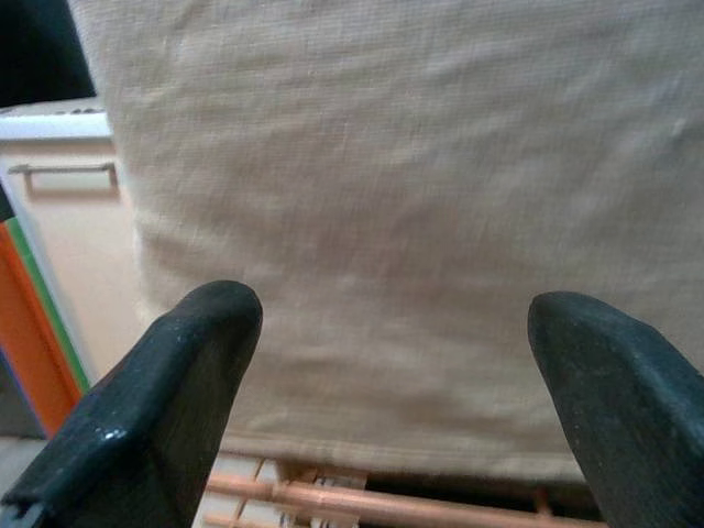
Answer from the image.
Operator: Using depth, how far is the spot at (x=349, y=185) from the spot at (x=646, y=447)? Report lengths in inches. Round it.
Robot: Roughly 6 inches.
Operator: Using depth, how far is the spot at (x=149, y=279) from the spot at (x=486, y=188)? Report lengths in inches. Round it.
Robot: Roughly 7 inches.
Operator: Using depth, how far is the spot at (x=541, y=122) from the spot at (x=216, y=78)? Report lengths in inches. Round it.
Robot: Roughly 5 inches.
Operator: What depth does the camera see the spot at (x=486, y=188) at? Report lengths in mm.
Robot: I'd say 173 millimeters.
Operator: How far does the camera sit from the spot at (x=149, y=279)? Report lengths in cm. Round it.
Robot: Somewhere near 24 centimeters.
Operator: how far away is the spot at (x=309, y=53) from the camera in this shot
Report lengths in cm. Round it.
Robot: That's 16 centimeters.
